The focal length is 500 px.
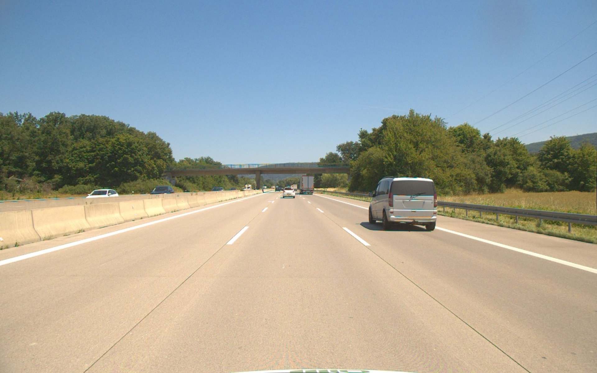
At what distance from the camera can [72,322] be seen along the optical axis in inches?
220

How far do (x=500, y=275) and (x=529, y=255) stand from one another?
3.26m

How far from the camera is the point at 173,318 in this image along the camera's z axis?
5.74 meters

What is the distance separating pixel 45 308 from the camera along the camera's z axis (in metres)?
6.24

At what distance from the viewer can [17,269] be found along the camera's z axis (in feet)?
29.9

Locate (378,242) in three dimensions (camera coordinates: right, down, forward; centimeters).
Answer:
(208, 157, 1392)

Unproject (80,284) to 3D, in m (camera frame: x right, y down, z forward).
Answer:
(-3.37, 1.46, 7.61)

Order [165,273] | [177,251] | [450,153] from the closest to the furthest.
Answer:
[165,273] → [177,251] → [450,153]

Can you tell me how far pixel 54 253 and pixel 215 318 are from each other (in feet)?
23.3

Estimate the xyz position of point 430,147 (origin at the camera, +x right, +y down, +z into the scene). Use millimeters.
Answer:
(18672, -5094, 73950)

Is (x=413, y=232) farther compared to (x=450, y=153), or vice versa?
(x=450, y=153)

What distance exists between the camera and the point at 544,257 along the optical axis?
11386 millimetres

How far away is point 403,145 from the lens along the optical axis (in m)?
72.8

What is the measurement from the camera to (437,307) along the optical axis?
6.44 meters

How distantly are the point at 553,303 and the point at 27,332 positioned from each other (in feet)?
21.1

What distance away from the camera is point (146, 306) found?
252 inches

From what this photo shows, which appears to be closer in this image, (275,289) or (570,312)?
(570,312)

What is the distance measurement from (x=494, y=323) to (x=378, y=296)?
180 cm

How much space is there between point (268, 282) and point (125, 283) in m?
2.23

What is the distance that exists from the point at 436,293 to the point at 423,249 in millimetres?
5287

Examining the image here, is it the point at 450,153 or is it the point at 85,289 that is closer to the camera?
the point at 85,289

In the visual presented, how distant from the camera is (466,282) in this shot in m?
8.27

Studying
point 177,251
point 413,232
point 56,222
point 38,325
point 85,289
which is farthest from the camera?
point 413,232
